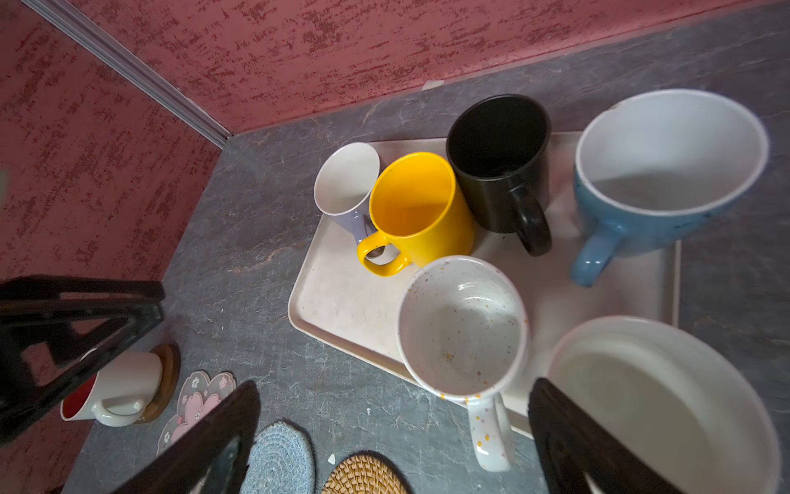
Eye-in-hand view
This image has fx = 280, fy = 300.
Q: The white cup at x=462, y=314 closer than 400 millimeters to the fingertips? Yes or no?
A: yes
Q: What move in the plane normal to the approach direction makes the tool tip face the black mug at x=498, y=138 head-on, in mm?
A: right 106 millimeters, then up 49 millimeters
Q: How far are the gripper fingertips from the yellow cup at x=437, y=235, in mm?
A: 152 millimeters
Q: side-to-side offset of the tray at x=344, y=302 from fingertips
Give it in mm.
A: left 55 millimeters
Q: At what distance from the camera does the black mug appear, in mm?
A: 264 millimeters
Q: Measured only along the gripper's pointing direction, how far away from the fingertips is the tray, in mm?
A: 218 millimeters
